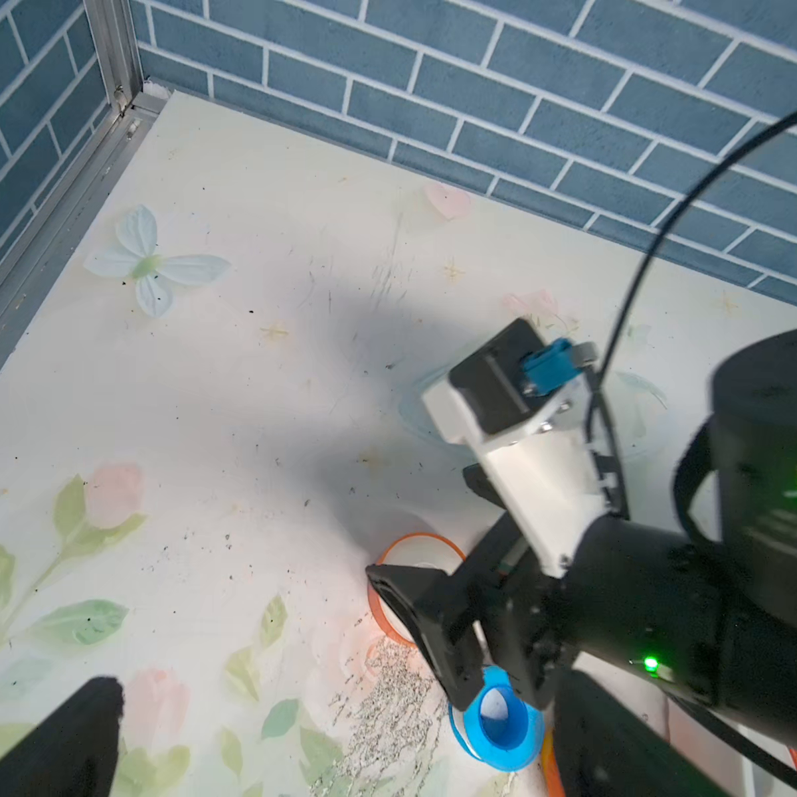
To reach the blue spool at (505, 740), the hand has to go right.
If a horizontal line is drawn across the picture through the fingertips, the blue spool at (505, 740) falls below it.
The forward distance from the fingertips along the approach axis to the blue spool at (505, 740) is 11.0 centimetres.
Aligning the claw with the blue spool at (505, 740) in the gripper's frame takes 11.2 centimetres to the right and 21.2 centimetres down.
